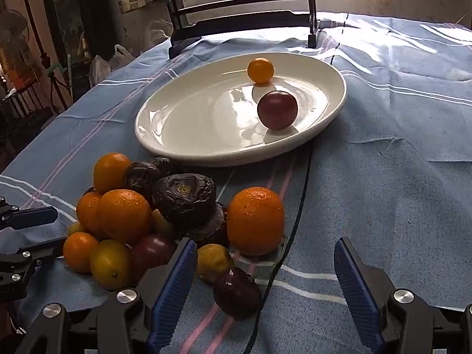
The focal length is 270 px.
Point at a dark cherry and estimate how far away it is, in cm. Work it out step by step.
Location: (276, 106)
Edges: (257, 110), (297, 110)
Size in pixels = 297 − 257 = 40 px
Real size ≈ 4.1 cm
Depth = focal length × real size / size in pixels = 270 × 4.1 / 40 = 27.7 cm
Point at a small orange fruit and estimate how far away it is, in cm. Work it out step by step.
Location: (256, 212)
Edges: (255, 187), (255, 256)
Size in pixels = 256 − 187 = 69 px
Real size ≈ 4.5 cm
Depth = focal length × real size / size in pixels = 270 × 4.5 / 69 = 17.6 cm
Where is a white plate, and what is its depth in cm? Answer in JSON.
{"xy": [202, 120], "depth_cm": 33.0}
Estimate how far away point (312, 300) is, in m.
0.148
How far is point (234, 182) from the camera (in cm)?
24.6
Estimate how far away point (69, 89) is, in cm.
155.6
